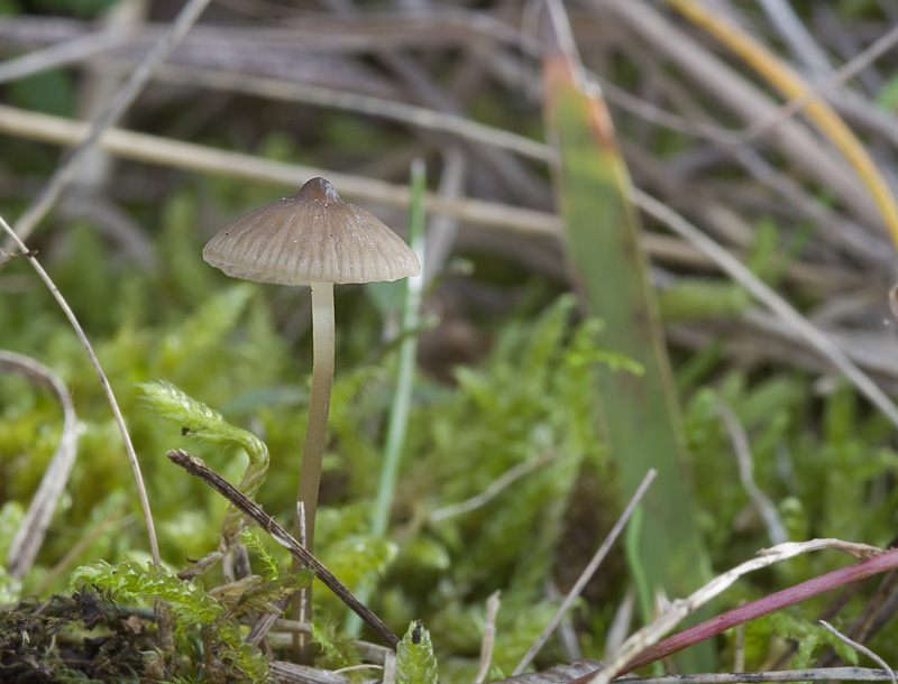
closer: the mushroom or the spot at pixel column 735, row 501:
The mushroom
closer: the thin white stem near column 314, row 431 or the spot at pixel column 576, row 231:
The thin white stem near column 314, row 431
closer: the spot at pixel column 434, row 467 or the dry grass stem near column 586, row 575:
The dry grass stem near column 586, row 575
